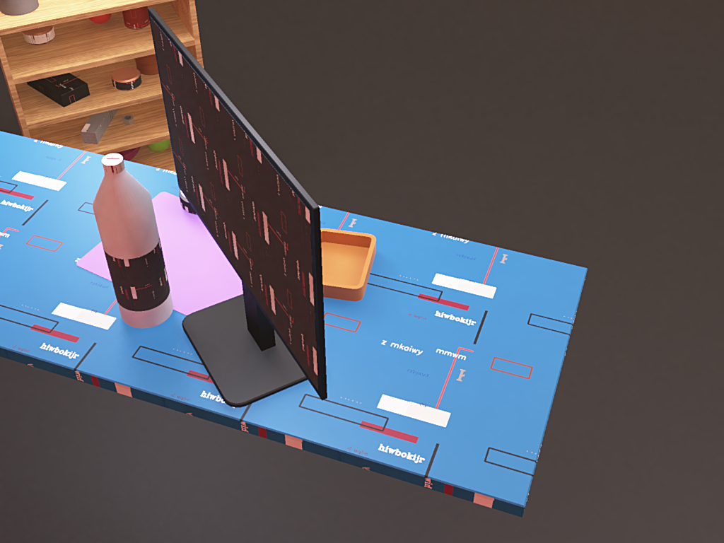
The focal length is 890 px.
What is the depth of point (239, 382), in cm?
138.1
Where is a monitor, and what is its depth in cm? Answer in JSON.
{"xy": [249, 235], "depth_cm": 122.0}
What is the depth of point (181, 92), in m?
1.282
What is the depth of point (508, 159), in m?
3.143
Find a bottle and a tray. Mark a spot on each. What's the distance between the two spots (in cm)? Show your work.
Bottle: pixel (132, 246), depth ≈ 135.7 cm
Tray: pixel (346, 263), depth ≈ 159.2 cm
Gap in the image plane ≈ 32.3 cm
Depth gap = 159.2 − 135.7 = 23.5 cm
Straight-line distance = √(gap in the image plane² + depth gap²) = √(32.3² + 23.5²) = 39.9 cm
